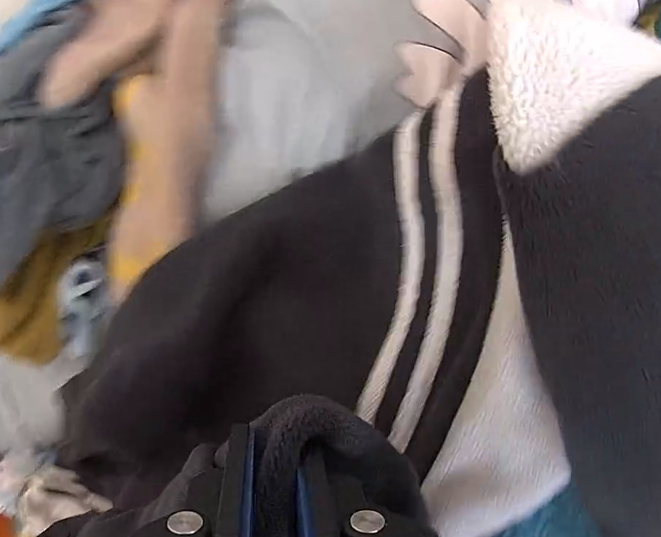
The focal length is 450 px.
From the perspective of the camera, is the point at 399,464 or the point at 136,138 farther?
the point at 136,138

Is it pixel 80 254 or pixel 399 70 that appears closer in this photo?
pixel 399 70

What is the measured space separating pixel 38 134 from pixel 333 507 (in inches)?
12.70

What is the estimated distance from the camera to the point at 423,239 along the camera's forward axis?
0.166 metres

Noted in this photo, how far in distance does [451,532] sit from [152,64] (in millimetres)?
325

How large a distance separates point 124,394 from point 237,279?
0.086 metres

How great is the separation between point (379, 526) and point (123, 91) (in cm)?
31.8

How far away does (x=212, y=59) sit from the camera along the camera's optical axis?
10.98 inches

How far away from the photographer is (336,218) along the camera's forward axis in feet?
0.661

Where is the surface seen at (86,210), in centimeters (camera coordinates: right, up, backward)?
(-17.6, 4.7, -28.9)

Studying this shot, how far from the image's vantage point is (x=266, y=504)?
3.63 inches

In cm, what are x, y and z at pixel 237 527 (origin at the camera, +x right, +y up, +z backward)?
(-1.6, -4.7, -7.1)

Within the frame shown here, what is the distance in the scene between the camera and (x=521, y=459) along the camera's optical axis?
125mm

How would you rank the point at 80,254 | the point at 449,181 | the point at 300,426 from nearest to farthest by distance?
the point at 300,426 < the point at 449,181 < the point at 80,254

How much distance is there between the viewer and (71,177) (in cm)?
27.6

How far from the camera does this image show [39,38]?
265 mm

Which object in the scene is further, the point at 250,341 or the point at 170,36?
the point at 170,36

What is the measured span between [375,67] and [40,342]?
0.317 meters

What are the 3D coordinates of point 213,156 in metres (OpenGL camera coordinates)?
(-0.069, 0.069, -0.258)

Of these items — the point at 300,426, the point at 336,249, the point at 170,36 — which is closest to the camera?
the point at 300,426

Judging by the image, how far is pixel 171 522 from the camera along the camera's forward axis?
6.9cm

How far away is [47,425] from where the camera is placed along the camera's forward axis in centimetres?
43.4

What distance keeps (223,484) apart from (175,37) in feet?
0.960
